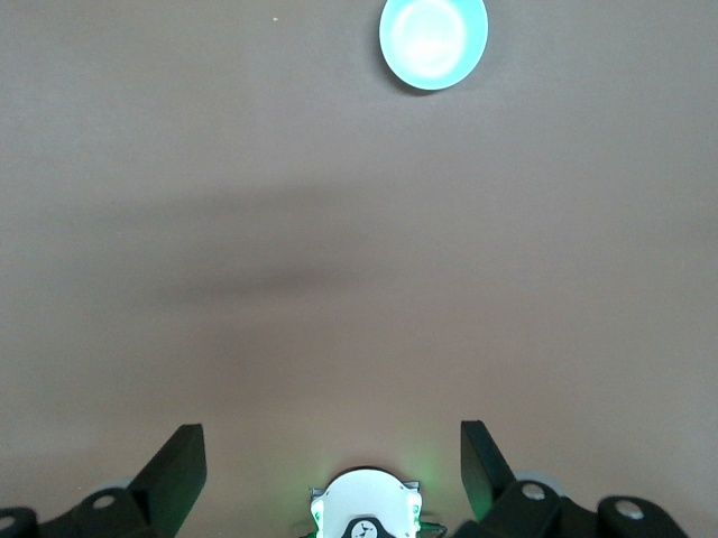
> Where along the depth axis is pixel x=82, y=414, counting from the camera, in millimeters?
about 700 mm
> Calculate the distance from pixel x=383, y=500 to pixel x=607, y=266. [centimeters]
about 49.1 cm
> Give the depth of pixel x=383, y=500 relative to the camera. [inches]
about 26.8 in
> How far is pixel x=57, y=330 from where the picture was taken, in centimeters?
about 64.8 cm
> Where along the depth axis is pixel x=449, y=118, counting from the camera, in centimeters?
about 54.8 cm
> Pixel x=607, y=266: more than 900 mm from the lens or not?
no
